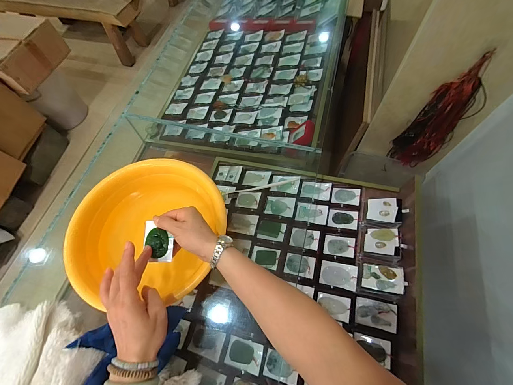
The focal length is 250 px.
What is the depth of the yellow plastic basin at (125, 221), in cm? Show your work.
Edges: (65, 233), (225, 233)
Physical size ≈ 32.2 cm
Size in the image = 225 - 65 = 160 px
Distance = focal length × physical size / size in the image = 250 × 32.2 / 160 = 50.3 cm
